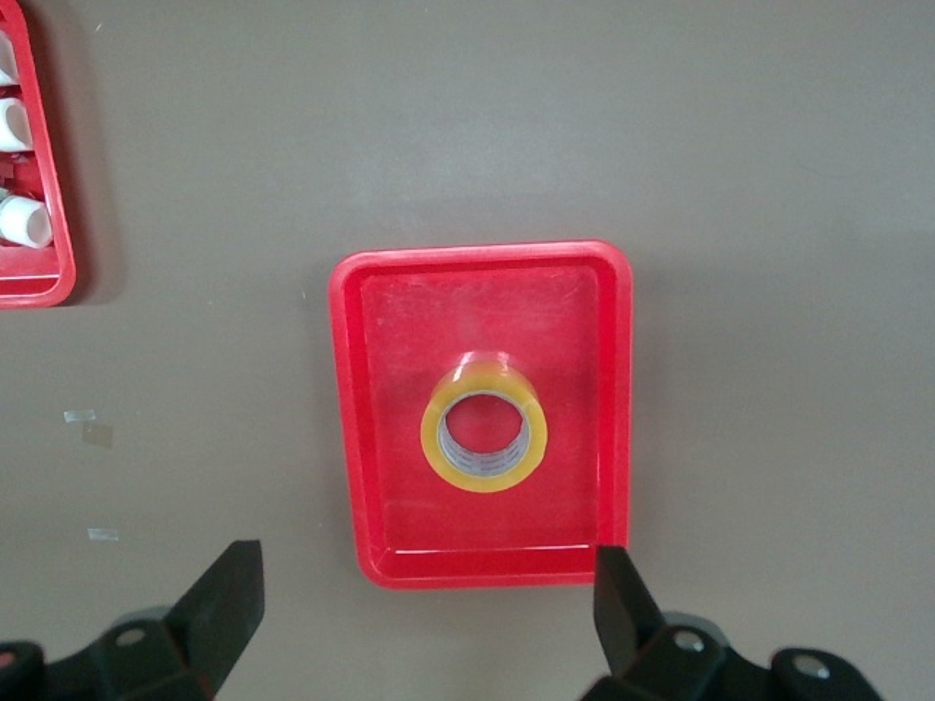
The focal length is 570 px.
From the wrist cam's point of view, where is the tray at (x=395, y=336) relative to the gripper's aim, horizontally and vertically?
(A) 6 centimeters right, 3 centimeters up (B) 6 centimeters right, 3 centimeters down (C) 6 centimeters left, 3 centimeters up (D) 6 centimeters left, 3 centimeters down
(C)
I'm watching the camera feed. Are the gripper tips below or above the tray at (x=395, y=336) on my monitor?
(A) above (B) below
(B)
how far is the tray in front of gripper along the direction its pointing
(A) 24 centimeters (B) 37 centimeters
(B)
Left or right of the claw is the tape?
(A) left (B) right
(A)
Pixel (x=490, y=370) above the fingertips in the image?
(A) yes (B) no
(A)
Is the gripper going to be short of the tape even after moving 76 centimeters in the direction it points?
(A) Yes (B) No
(B)
